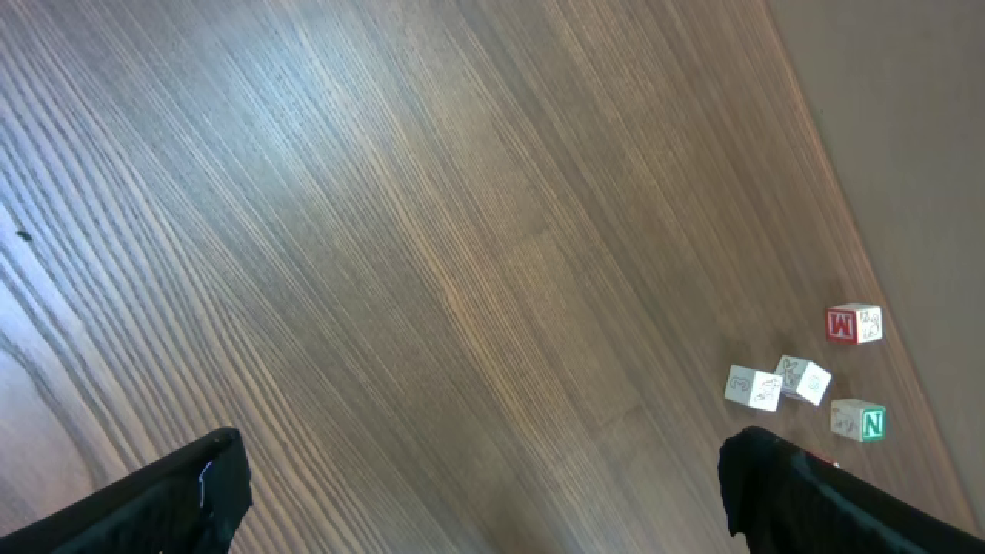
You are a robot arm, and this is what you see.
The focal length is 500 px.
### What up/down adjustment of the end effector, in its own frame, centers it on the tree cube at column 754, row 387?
Shift 18.8cm down.

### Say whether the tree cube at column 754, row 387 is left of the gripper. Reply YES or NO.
NO

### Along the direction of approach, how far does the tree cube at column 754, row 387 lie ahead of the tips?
Roughly 25.8cm ahead of the tips.

